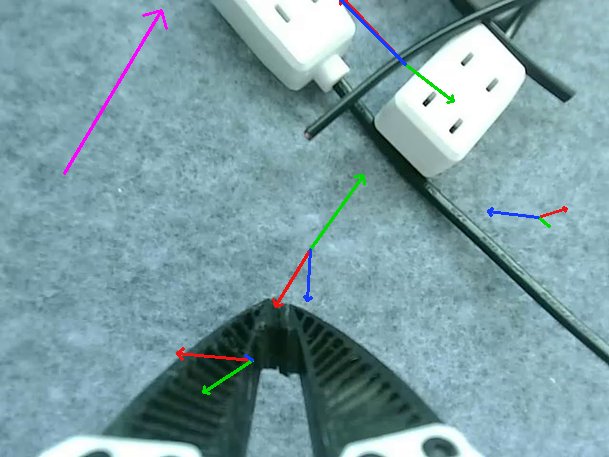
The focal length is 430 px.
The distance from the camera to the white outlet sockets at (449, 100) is 5.5 in.
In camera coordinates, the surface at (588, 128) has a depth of 6.5 in.
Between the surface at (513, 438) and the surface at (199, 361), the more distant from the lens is the surface at (513, 438).
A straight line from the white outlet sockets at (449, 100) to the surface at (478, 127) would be 0.5 in long.
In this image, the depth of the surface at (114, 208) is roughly 5.5 in.
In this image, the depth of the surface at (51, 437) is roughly 5.0 in.
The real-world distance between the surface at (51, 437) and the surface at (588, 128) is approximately 8.4 in.
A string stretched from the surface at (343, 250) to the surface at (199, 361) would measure 2.6 in.
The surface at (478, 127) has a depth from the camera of 5.5 in.
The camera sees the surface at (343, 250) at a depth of 5.8 in.
